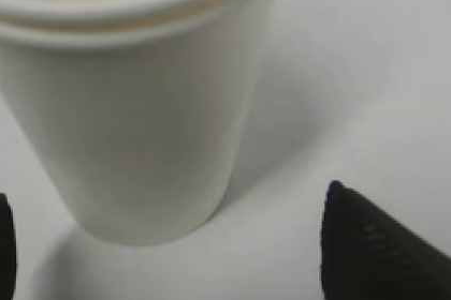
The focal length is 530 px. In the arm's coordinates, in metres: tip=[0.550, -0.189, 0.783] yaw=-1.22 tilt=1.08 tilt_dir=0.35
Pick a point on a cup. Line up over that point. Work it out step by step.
Cup: at (145, 110)
Going straight down, the gripper lands at: (166, 270)
Error right in the picture ≈ -0.005 m
Error up in the picture ≈ 0.004 m
Picture right, in the arm's axes = (cos(yaw), sin(yaw)) = (cos(-1.22), sin(-1.22)) = (0.344, -0.939)
Picture up, in the arm's axes = (-sin(yaw), cos(yaw)) = (0.939, 0.344)
Move = error right × picture right + error up × picture up = -0.005 × (0.344, -0.939) + 0.004 × (0.939, 0.344) = (0.002, 0.006) m
Target = tip + move = (0.550, -0.189) + (0.002, 0.006) = (0.552, -0.183) m
Distance to move = √(0.002² + 0.006²) = 0.006 m
Lined up before moving (within 0.02 m)? 0.006 < 0.02, so yes
